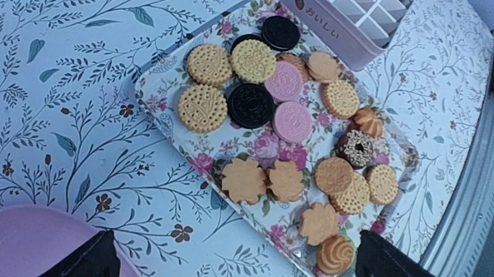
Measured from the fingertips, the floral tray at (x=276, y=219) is 176 mm away.
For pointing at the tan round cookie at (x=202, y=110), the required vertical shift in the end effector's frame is down.
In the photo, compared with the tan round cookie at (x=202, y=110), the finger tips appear lower.
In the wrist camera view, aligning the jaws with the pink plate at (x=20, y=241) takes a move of 192 mm to the left and 100 mm down.
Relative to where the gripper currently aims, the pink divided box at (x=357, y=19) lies 149 mm to the right and 48 mm up.
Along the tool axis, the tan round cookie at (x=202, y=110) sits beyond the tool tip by 175 mm.
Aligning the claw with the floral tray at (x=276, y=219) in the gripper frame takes 38 mm to the right and 120 mm down.
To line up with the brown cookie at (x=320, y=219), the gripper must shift right.
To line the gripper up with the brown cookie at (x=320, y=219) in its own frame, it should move 80 mm to the right and 119 mm down.
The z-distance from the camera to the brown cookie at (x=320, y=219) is 252 mm.
